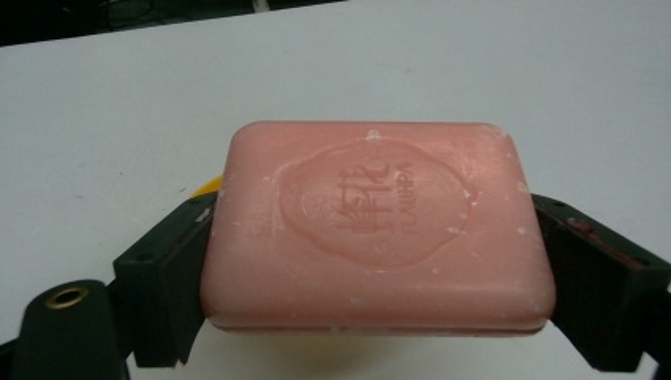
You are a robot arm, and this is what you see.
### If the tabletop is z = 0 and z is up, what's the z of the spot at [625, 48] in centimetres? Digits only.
0.0

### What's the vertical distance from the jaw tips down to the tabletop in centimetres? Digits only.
9.0

